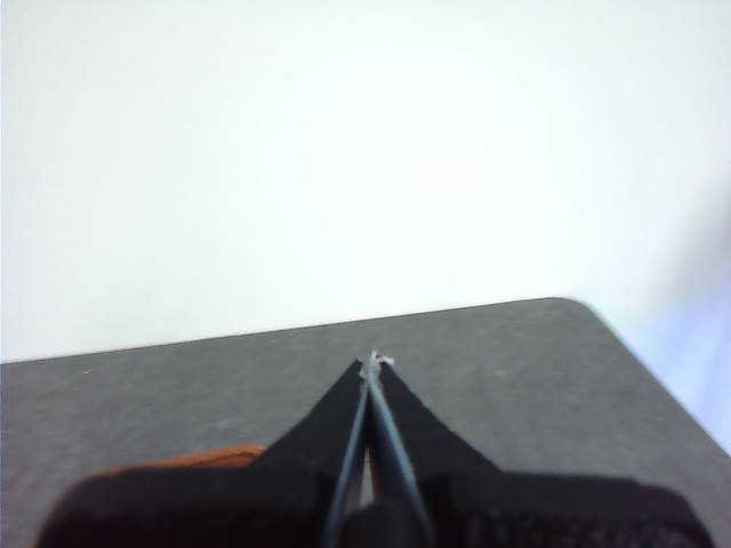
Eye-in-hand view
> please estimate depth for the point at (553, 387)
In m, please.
The depth of the point at (553, 387) is 0.641 m.
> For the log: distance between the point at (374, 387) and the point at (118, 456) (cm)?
The 3D distance between the point at (374, 387) and the point at (118, 456) comes to 57.2 cm.
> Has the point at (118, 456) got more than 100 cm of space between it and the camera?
No.
